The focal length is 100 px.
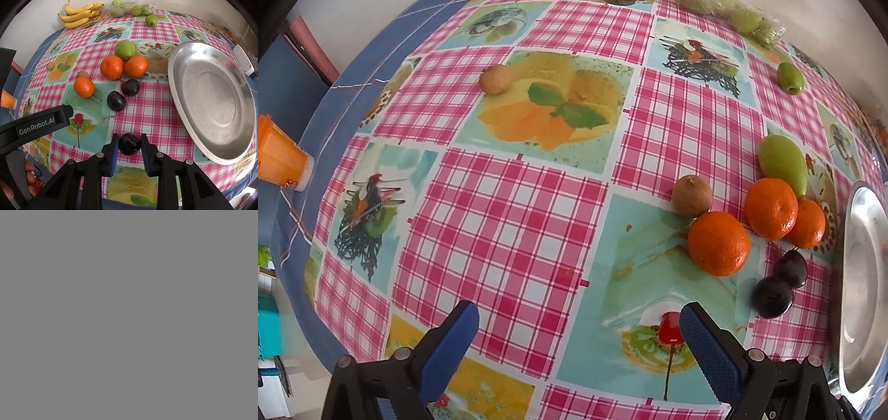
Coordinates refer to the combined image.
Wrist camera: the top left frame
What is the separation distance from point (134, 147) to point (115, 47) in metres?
0.161

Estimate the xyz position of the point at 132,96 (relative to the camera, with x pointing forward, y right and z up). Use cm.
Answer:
(14.0, 0.6, 2.1)

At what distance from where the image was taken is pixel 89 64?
185 millimetres

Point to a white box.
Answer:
(243,62)

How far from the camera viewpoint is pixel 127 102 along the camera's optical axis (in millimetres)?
137

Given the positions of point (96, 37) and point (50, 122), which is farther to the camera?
point (96, 37)

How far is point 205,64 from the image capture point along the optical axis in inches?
5.73

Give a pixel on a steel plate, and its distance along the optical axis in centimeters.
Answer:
(213, 103), 12.6 centimeters

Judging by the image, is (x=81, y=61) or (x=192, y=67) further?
(x=81, y=61)

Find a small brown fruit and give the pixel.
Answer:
(82, 74)

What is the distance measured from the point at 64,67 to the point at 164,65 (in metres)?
0.238

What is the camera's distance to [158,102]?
0.140 metres

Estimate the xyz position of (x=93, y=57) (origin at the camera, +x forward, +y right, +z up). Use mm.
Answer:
(190, -78, 121)

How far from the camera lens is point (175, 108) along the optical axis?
0.134 m

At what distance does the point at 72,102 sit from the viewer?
0.162 m

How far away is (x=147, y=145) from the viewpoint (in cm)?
9.3

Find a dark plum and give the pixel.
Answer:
[129,144]

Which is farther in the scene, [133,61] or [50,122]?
[133,61]

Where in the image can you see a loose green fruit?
[151,20]

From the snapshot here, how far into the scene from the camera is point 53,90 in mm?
183

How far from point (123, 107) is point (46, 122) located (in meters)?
0.097

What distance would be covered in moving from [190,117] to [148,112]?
6.4 centimetres
